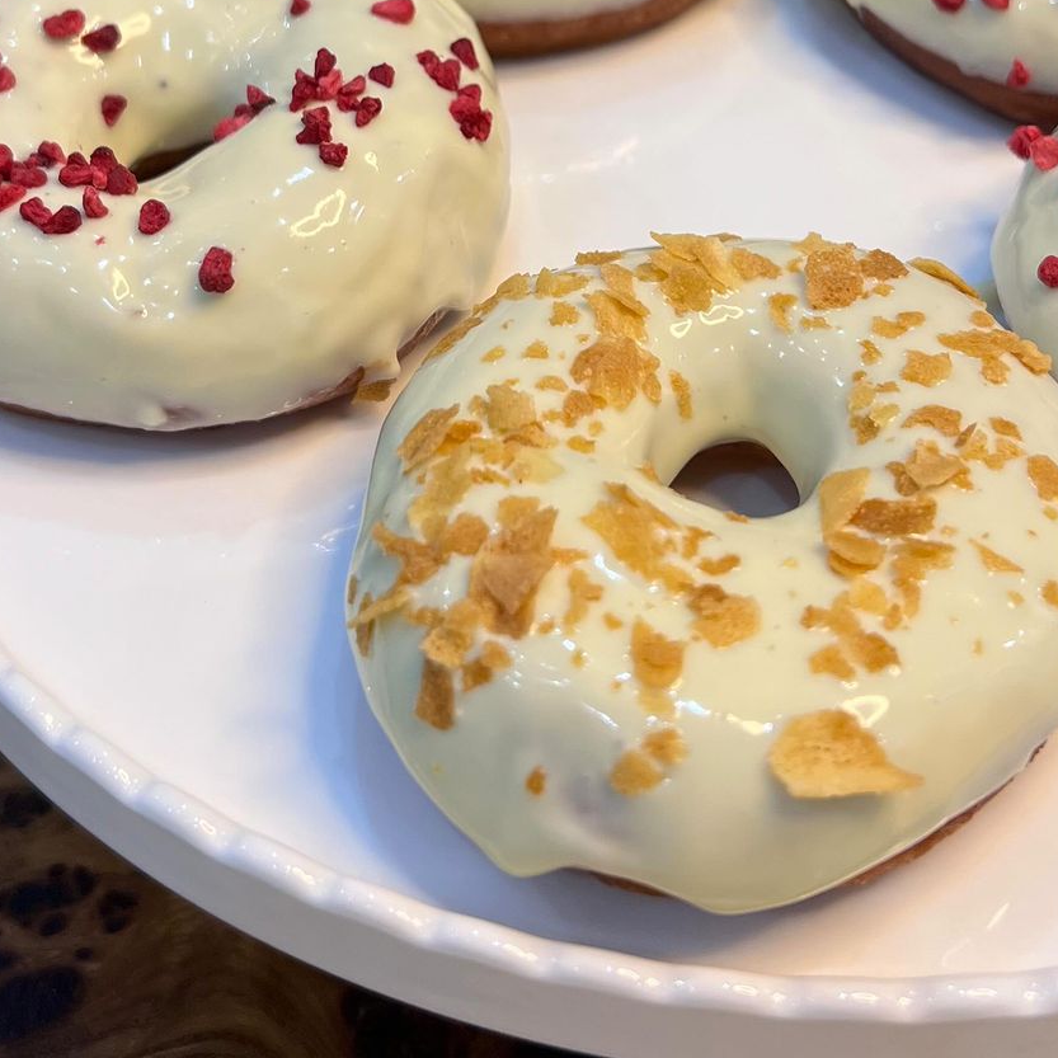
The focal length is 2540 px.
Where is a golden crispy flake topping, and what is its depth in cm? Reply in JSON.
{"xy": [833, 757], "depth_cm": 25.8}
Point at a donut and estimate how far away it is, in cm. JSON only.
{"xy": [706, 609], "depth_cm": 27.0}
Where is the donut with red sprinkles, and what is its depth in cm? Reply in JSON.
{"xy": [179, 174], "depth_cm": 32.9}
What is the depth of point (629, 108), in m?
0.374
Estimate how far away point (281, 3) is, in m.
0.352
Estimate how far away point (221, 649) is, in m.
0.294
